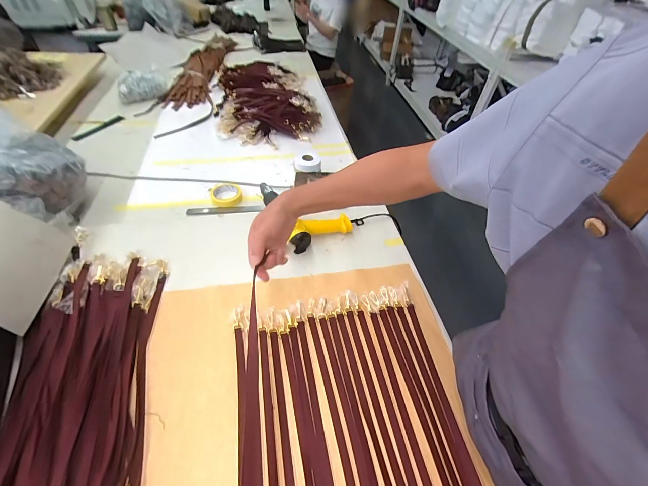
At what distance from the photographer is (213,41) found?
2.038 m

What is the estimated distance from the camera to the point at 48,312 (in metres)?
0.618

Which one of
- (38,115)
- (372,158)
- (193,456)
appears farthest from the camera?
(38,115)

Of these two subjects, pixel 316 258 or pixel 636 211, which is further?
pixel 316 258

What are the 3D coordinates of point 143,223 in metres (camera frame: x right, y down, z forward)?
(-0.546, -0.059, 0.894)

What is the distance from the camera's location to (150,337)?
0.614 meters

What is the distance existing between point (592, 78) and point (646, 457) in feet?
0.807

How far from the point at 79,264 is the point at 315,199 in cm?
63.4

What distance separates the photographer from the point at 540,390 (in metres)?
0.259

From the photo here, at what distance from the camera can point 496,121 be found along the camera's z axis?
0.279 m

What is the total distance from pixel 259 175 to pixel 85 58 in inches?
46.14

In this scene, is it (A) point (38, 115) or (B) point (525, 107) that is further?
(A) point (38, 115)

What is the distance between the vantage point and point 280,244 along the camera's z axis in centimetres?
51.4

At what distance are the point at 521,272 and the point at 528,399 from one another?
120 mm

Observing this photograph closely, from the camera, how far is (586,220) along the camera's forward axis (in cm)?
20.7

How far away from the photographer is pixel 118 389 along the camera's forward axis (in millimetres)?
550

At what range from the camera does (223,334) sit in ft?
2.101

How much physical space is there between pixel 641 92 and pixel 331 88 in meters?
2.687

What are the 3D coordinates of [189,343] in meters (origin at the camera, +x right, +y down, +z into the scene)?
(-0.281, 0.210, 0.617)

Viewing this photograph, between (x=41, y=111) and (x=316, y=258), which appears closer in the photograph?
(x=316, y=258)

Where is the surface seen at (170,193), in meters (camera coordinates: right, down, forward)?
(-0.548, -0.177, 1.056)

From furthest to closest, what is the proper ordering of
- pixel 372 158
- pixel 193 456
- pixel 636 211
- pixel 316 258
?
pixel 316 258
pixel 193 456
pixel 372 158
pixel 636 211
